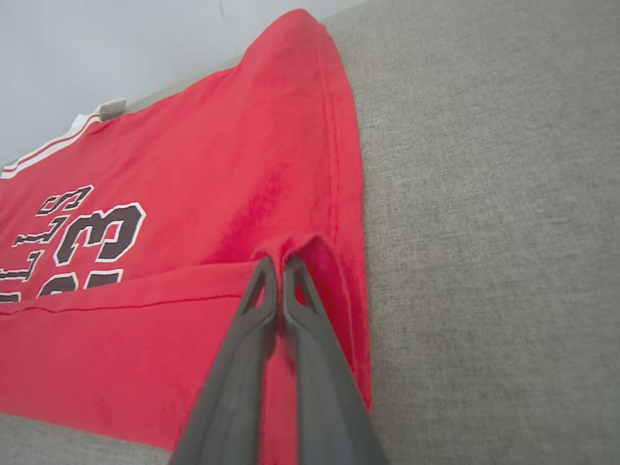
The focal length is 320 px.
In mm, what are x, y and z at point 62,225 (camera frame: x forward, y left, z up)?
(235, 194, 6)

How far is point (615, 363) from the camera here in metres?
0.094

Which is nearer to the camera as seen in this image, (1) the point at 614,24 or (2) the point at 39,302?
(1) the point at 614,24

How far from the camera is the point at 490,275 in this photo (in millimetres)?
118

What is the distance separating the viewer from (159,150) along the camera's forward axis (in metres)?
0.239

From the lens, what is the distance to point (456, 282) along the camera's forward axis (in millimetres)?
120

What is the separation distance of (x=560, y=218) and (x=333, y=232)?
0.279 feet

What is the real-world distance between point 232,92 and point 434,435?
9.23 inches

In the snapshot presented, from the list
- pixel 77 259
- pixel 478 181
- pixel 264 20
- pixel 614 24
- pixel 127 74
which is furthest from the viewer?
pixel 127 74

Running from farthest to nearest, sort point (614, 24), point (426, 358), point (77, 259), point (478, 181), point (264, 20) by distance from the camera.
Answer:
point (264, 20), point (77, 259), point (614, 24), point (478, 181), point (426, 358)

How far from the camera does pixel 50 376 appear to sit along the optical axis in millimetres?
149

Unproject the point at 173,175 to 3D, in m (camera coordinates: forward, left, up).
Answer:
(0.212, 0.092, 0.038)

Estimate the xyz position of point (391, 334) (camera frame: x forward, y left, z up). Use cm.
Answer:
(11.8, -3.1, -3.8)

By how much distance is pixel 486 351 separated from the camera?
10.6 cm

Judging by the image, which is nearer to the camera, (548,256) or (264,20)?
(548,256)

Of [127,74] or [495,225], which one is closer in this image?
[495,225]

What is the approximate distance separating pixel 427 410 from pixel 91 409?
0.150 m

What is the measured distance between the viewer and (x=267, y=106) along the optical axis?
18.8cm

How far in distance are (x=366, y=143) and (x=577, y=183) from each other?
91mm

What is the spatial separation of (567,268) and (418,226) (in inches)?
2.06

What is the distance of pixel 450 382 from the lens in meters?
0.105

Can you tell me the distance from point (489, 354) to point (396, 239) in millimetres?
54

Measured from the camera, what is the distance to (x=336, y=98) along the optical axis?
193 mm
